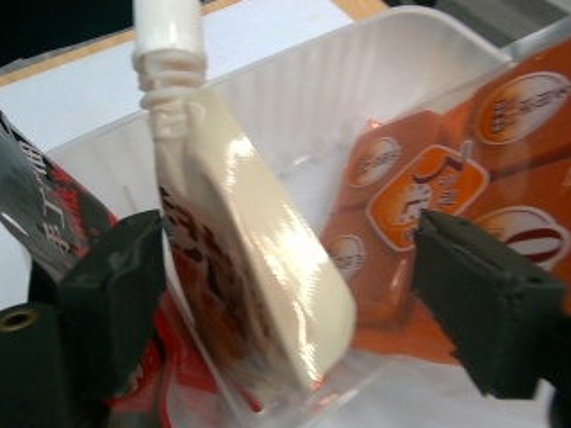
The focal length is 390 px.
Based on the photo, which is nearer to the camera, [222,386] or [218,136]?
[218,136]

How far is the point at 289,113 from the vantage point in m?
0.23

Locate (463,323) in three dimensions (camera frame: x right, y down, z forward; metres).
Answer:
(0.036, 0.022, 0.082)

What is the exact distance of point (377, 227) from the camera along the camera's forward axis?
192mm

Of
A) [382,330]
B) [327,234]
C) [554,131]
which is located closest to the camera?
[554,131]

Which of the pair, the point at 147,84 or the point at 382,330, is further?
the point at 382,330

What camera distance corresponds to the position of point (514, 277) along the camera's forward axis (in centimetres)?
7.1

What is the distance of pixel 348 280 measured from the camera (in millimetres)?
186

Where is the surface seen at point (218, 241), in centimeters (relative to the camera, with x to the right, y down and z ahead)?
(-1.6, 0.7, 9.4)

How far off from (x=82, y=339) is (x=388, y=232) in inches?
5.77

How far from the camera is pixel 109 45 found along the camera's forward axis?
0.34 metres

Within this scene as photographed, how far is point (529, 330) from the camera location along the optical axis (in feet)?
0.23

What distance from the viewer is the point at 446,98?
8.20 inches

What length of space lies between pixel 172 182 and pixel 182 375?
0.267 feet

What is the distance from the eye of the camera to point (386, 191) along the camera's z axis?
205 mm

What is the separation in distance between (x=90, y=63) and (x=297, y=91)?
208mm
